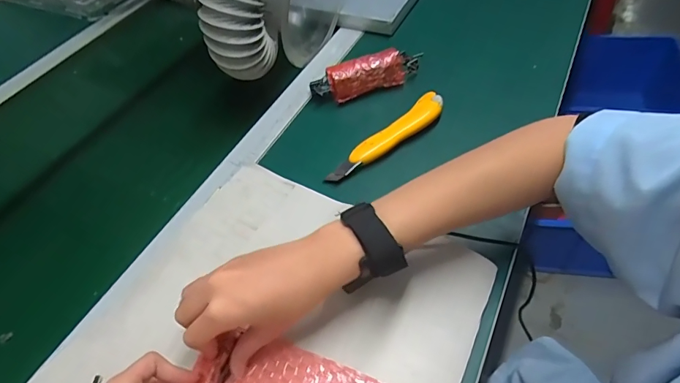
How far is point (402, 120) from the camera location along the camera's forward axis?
508 millimetres

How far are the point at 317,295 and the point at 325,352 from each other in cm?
6.1

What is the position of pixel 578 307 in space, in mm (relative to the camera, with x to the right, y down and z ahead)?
(617, 300, 1107)

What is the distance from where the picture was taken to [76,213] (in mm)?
554

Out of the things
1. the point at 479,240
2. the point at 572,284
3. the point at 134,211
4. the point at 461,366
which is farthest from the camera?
the point at 572,284

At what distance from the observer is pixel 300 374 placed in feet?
1.101

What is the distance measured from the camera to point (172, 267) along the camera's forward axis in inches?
16.54

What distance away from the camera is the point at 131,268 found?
0.423 meters

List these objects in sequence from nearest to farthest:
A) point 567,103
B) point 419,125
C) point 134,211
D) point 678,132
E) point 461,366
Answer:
point 678,132 < point 461,366 < point 419,125 < point 134,211 < point 567,103

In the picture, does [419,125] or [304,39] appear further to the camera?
[304,39]

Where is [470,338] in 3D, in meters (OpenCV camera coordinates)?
(0.107, 0.120, 0.352)

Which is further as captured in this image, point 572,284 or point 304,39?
point 572,284

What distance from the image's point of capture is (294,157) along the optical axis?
0.507m

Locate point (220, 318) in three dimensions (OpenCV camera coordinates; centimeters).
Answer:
(-8.2, 8.7, 29.4)

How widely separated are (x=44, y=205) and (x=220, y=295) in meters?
0.384

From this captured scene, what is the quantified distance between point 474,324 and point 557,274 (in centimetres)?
98.2

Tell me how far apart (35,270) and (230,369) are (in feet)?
1.160

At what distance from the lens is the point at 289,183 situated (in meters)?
0.481

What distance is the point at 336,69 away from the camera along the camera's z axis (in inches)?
21.59

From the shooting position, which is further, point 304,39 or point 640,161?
point 304,39

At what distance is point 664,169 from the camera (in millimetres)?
256

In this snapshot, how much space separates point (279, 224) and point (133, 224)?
25.0 centimetres

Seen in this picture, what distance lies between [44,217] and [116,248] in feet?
0.302
